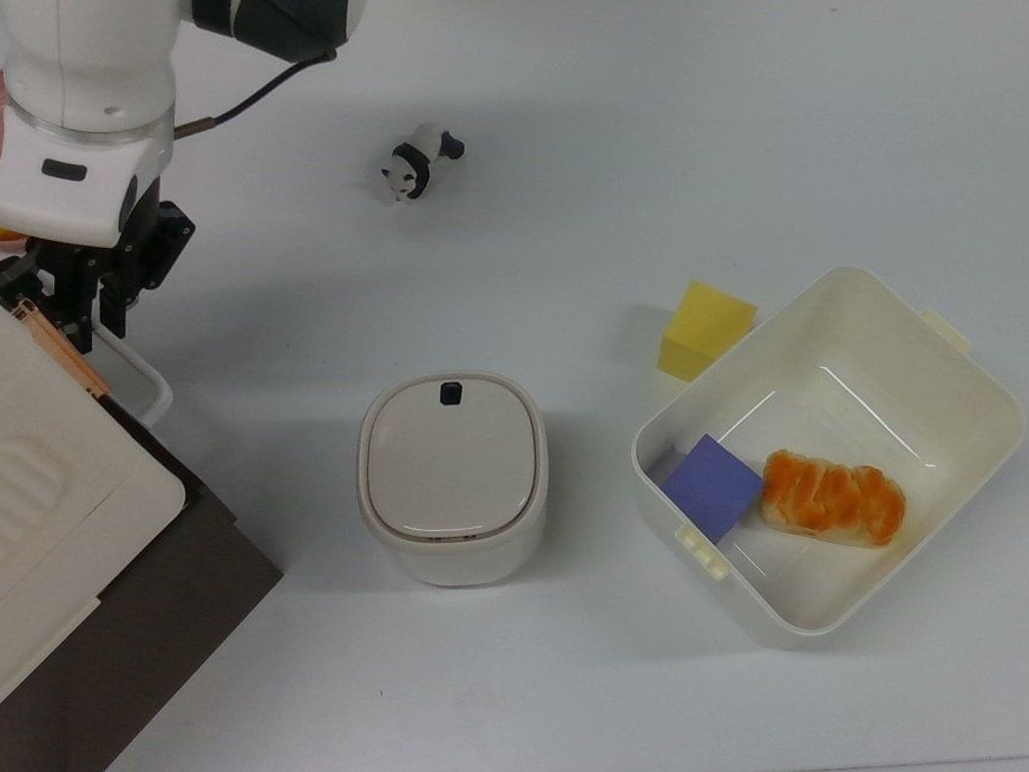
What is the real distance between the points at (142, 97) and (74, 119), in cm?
3.6
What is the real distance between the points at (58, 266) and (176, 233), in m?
0.08
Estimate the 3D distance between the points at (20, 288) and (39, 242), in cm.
3.1
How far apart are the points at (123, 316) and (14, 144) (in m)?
0.21
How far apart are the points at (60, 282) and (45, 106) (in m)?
0.18
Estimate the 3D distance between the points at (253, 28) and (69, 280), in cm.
21.1
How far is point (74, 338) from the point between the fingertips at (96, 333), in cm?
2.5
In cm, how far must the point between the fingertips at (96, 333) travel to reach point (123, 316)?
2.8
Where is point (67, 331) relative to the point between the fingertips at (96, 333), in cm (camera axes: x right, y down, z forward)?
-0.4, -0.1, -3.3
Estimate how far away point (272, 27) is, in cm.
60.0
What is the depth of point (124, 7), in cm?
51.2
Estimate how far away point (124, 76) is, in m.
0.55
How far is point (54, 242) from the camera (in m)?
0.64
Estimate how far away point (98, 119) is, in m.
0.56
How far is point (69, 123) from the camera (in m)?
0.56
